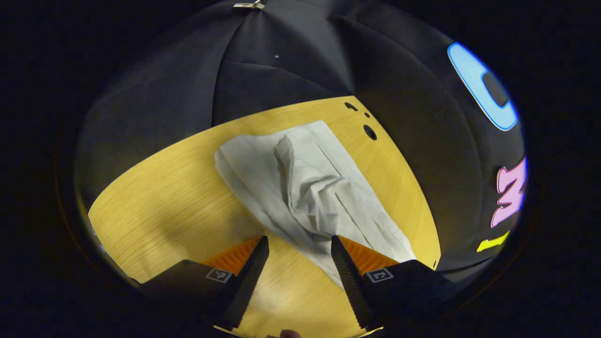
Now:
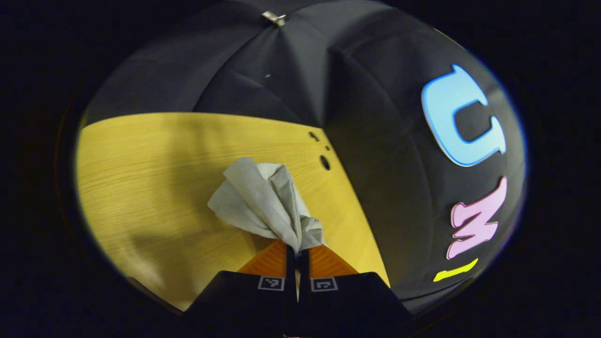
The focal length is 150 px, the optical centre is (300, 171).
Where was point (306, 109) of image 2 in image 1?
[332, 79]
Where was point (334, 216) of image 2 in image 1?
[389, 183]
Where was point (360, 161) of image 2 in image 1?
[402, 123]
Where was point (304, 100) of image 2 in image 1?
[328, 71]
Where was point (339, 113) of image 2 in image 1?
[367, 78]
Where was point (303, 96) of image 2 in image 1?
[325, 67]
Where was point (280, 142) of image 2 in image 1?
[319, 115]
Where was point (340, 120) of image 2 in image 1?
[370, 85]
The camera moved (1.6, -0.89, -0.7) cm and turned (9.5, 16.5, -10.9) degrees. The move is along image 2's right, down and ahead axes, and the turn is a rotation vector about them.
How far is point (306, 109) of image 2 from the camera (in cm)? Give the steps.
Match in image 1: (332, 79)
Lens distortion: too large to triangulate
Depth by eye ≈ 45.2 cm
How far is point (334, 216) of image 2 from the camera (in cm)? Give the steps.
Match in image 1: (389, 183)
Lens distortion: too large to triangulate
Depth by eye ≈ 32.5 cm
